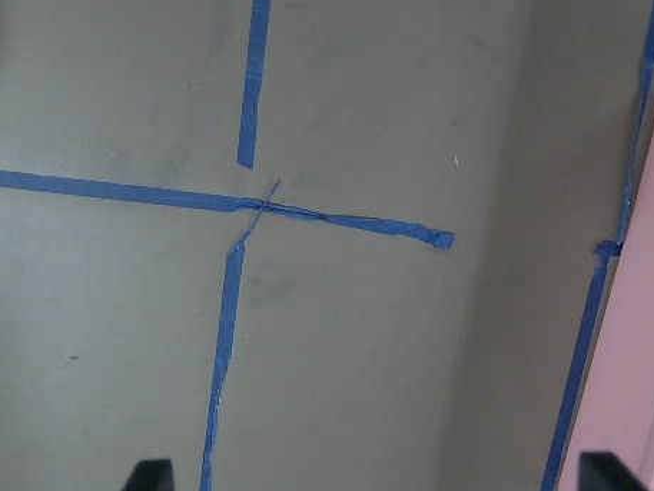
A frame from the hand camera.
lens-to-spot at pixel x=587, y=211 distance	424 mm.
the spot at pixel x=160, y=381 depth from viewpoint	426 mm.
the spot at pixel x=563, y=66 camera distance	400 mm.
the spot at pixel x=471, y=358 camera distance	443 mm.
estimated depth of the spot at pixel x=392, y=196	410 mm.
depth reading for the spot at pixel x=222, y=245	408 mm.
